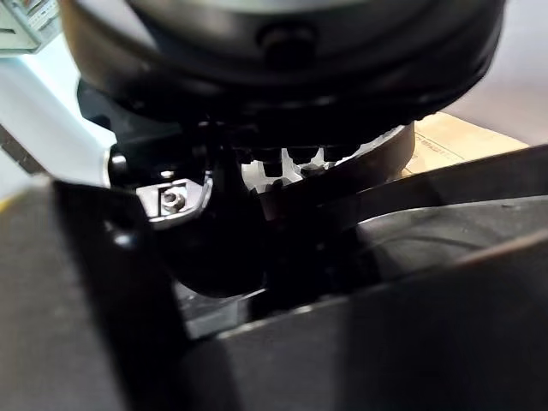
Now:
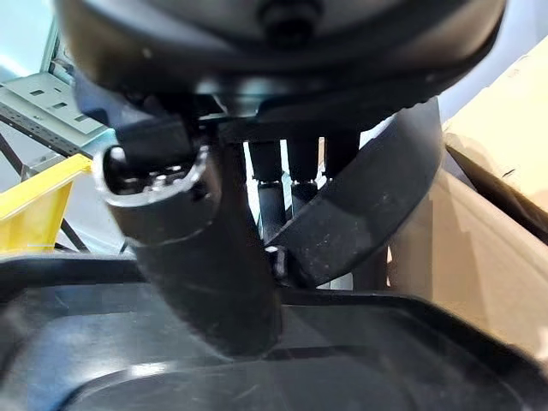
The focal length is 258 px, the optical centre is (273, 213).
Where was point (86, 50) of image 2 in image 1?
on the gripper
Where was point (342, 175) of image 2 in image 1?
moved
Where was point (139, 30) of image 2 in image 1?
moved
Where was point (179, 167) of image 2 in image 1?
moved
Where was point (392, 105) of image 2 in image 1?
on the gripper
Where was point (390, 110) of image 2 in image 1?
on the gripper
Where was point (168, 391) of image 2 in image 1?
out of view
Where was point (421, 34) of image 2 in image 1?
on the gripper
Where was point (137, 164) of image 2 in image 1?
on the gripper
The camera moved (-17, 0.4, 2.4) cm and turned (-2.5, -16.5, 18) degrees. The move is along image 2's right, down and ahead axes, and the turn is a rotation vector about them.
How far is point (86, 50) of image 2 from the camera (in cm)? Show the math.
Same point in image 1: it moves with the camera, so can't triangulate
Depth by eye: about 4.7 cm
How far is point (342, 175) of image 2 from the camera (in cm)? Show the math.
Same point in image 1: it moved, so can't triangulate
Depth by eye: about 10.2 cm
